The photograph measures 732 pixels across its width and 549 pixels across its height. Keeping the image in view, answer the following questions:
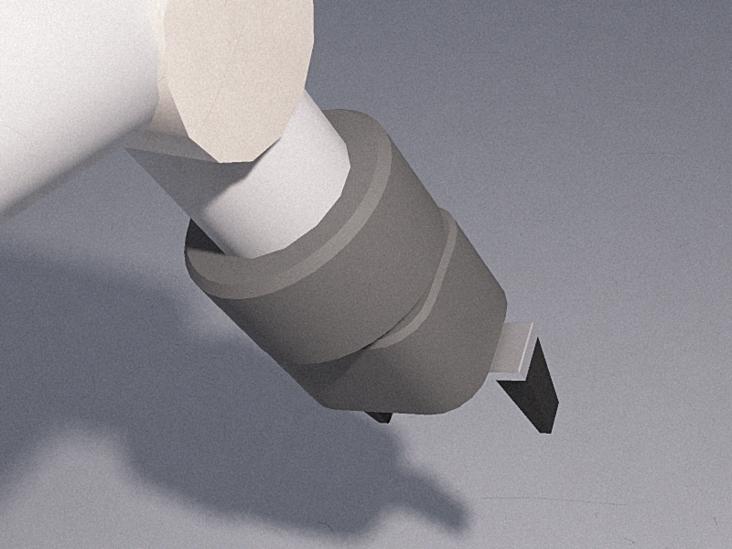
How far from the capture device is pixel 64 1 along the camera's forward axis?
198mm

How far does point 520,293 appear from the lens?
0.87m

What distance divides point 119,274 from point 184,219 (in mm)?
107

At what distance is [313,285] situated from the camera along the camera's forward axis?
288 millimetres

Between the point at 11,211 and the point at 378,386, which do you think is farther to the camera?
the point at 378,386

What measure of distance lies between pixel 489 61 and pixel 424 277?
1.04 meters

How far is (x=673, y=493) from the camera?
2.185 ft

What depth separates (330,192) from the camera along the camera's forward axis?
292mm

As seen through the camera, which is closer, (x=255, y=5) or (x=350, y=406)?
(x=255, y=5)

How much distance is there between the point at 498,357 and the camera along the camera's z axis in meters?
0.34

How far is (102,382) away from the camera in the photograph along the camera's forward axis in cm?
82.2

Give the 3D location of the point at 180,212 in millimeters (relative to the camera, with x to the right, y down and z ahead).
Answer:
(-190, -63, 1046)

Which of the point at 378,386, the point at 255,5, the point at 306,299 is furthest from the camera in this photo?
the point at 378,386

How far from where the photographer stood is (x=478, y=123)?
1.16 m

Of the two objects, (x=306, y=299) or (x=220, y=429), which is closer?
(x=306, y=299)

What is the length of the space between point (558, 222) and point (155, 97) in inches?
30.16

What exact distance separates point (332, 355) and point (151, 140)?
94 mm

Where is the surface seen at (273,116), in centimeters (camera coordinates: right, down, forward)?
(-2.4, -4.1, 26.8)

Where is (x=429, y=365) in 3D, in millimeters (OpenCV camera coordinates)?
(20, 29, 320)

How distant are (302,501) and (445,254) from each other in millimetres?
410

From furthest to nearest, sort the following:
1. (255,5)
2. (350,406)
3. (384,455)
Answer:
(384,455) > (350,406) > (255,5)

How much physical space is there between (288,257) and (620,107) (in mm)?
936

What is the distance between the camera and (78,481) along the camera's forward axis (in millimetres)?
728
